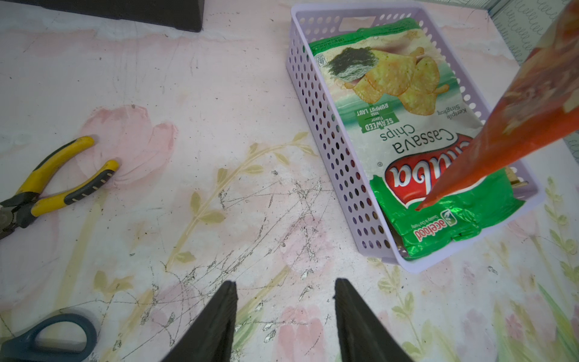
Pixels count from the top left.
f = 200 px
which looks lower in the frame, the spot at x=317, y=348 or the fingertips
The spot at x=317, y=348.
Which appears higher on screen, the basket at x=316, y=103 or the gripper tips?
The basket at x=316, y=103.
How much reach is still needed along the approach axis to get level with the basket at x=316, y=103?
0.229 m.
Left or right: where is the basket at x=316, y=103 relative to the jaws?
Right.
